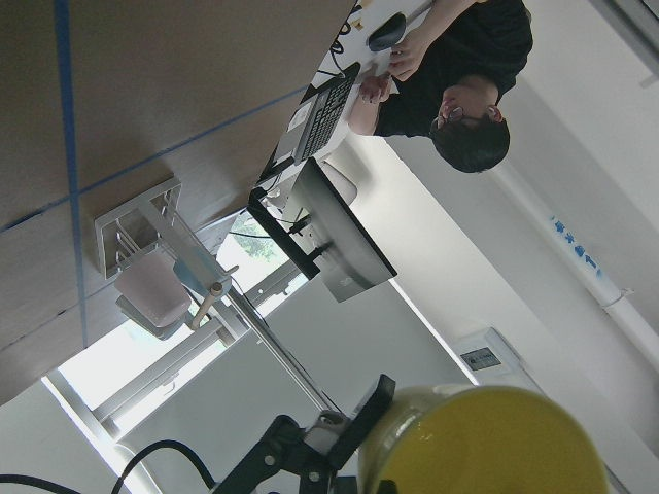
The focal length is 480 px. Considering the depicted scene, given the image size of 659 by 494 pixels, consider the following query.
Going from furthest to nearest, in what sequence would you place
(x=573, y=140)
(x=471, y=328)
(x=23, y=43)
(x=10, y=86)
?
(x=471, y=328) > (x=573, y=140) > (x=10, y=86) > (x=23, y=43)

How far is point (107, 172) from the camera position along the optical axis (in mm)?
552

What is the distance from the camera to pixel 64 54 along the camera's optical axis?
360 millimetres

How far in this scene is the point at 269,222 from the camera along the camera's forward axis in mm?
1243

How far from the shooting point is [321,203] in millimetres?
1089

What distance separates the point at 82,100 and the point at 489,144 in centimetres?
115.8

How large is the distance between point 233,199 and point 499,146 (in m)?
0.793

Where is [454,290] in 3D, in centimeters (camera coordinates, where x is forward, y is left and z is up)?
(263.7, -68.7, -22.6)

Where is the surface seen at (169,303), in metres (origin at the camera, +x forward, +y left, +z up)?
(0.639, 0.214, -0.071)

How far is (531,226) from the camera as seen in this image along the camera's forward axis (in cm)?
246.1

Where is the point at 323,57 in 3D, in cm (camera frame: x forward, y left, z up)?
(71.3, 0.9, 28.7)

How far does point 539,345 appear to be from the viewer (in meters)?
2.412

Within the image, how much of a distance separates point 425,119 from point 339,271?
1.987 ft

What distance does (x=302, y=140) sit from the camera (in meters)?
1.365

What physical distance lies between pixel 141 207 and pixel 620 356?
2.520 meters

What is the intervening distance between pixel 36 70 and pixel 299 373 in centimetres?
113.6

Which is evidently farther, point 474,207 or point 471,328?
point 471,328

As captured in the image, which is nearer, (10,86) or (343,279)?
(10,86)

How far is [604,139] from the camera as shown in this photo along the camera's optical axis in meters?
2.357

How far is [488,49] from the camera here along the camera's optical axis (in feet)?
4.509

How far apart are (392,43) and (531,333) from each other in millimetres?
1790

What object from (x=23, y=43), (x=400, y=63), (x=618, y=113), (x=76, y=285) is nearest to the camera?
(x=23, y=43)

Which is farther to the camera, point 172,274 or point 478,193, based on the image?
point 478,193
